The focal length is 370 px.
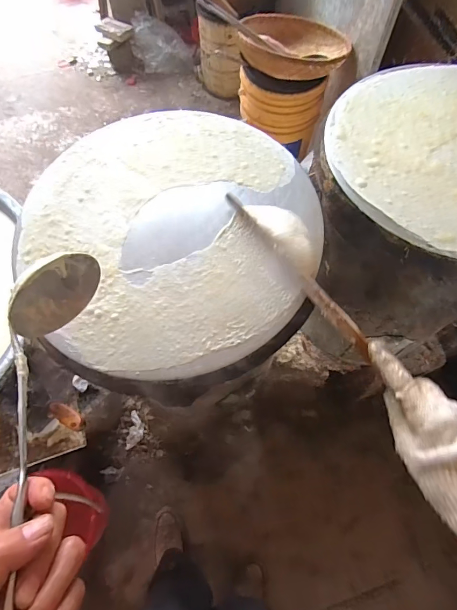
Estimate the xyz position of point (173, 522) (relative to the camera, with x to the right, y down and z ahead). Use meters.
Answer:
(-0.155, 0.616, 1.059)

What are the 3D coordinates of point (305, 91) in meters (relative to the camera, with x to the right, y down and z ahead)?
(0.252, -0.702, 1.229)

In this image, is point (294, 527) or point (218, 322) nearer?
point (218, 322)

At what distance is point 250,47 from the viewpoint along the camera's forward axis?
3.649 ft

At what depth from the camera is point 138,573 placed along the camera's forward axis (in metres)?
1.056

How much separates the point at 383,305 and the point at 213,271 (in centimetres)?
34.8

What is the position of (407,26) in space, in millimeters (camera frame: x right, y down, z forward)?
(528, -821, 1100)

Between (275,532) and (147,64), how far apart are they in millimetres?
2005

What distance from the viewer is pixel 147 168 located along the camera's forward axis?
51.0 centimetres

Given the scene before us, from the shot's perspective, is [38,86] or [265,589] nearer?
[265,589]

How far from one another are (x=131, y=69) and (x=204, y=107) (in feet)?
1.289

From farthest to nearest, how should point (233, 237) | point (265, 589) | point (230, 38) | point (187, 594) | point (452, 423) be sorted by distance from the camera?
point (230, 38), point (265, 589), point (187, 594), point (233, 237), point (452, 423)

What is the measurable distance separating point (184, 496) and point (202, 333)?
0.906m

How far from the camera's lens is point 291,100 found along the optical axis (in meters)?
1.238

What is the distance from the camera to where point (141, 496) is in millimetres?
1134

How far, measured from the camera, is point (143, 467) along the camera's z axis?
45.65 inches

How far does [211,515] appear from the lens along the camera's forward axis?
3.654 ft

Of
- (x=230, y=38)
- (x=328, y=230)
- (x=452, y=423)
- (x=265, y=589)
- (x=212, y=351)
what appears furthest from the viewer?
(x=230, y=38)

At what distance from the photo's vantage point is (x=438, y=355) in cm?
91.6

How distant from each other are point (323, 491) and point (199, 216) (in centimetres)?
90.0

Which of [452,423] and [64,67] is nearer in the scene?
[452,423]

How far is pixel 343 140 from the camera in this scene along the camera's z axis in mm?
551

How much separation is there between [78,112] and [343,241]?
5.405 ft
